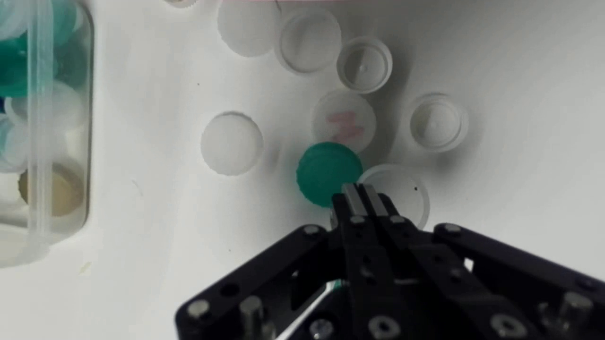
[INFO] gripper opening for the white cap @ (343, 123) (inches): 1.5
